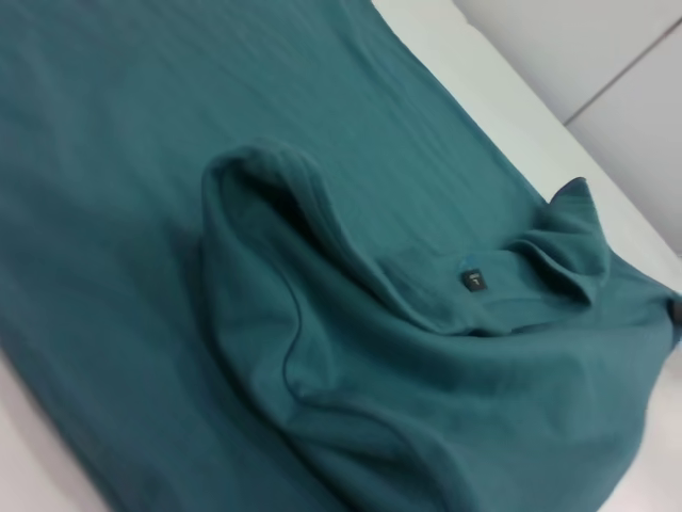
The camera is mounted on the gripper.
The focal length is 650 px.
range to the spot at [252, 42] = 0.437 metres
shallower of the spot at [94, 206] and the spot at [248, 37] = The spot at [94, 206]
the spot at [90, 474] depth estimate = 0.192 metres
